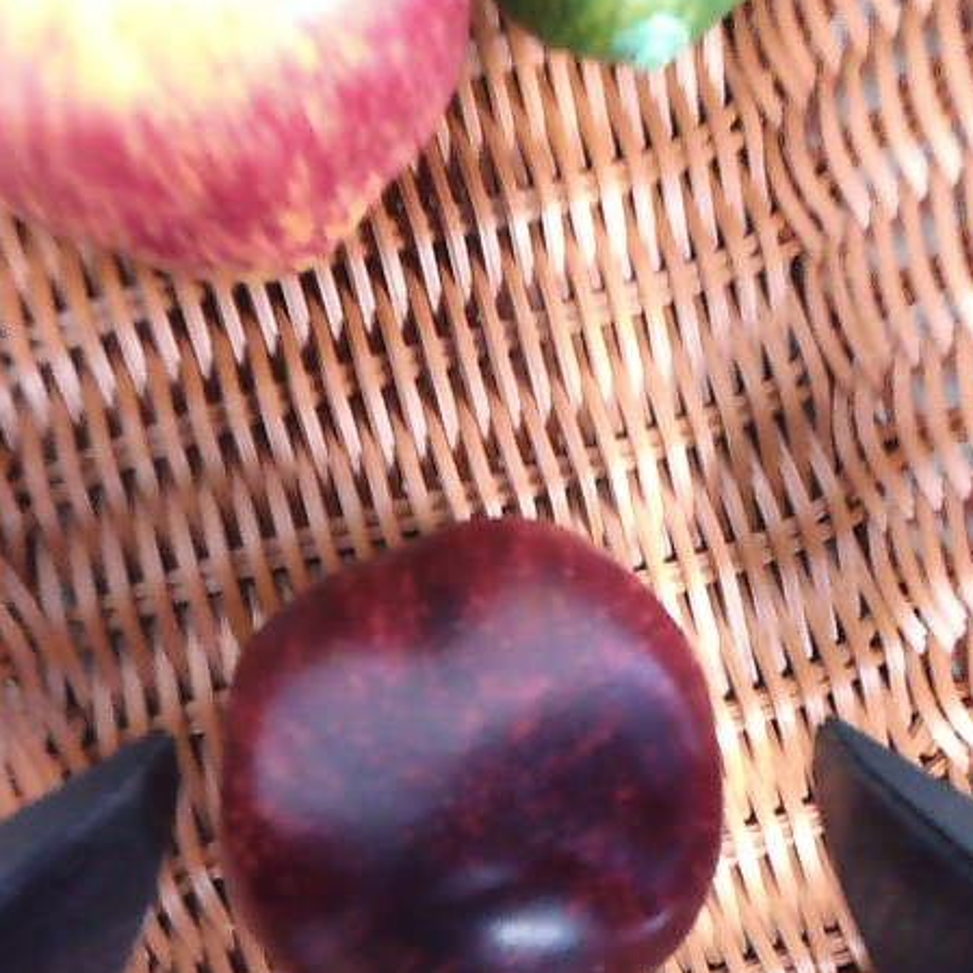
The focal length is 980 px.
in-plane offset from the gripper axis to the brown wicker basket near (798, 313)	4.8 cm to the right and 4.5 cm up
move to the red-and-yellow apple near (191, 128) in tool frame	3.2 cm to the left, 7.2 cm up and 0.1 cm forward
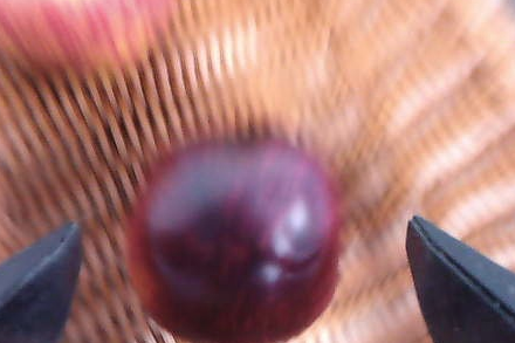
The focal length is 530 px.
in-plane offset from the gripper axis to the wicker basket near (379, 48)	4.7 cm to the right and 2.4 cm up
